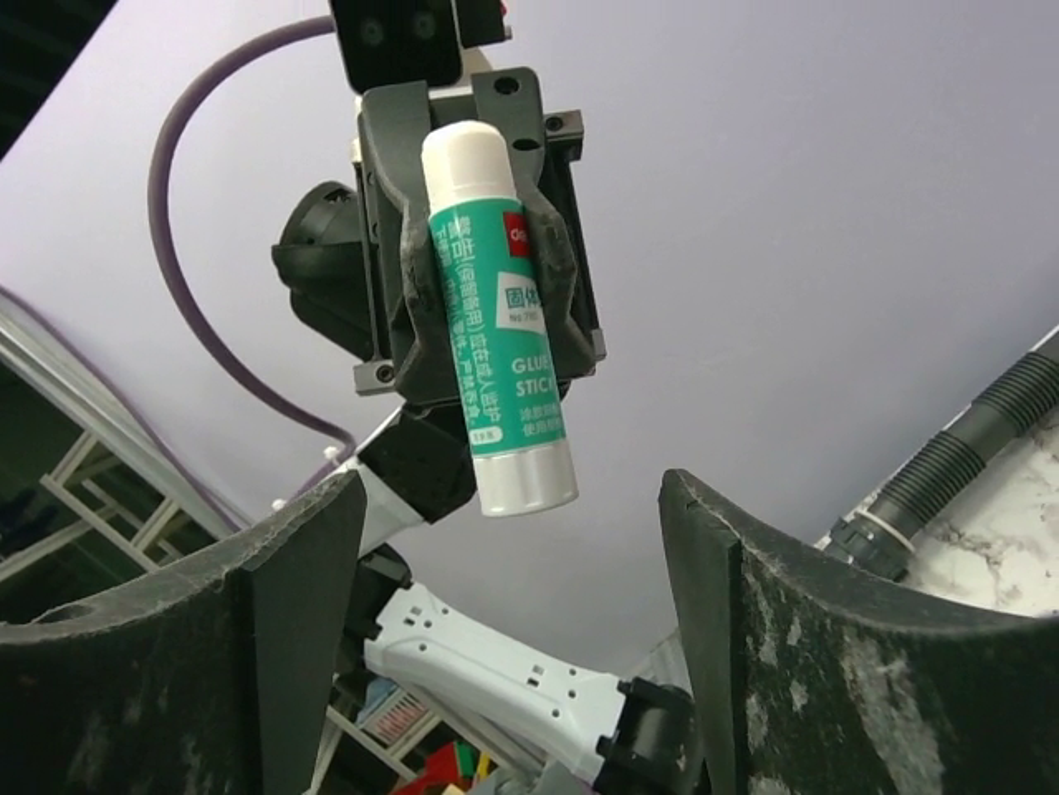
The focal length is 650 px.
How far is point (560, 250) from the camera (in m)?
0.12
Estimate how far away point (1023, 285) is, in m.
0.67
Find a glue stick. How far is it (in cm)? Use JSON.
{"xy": [502, 351], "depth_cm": 11.7}
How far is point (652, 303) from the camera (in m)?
0.69
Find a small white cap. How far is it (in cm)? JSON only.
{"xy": [527, 481], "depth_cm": 11.7}
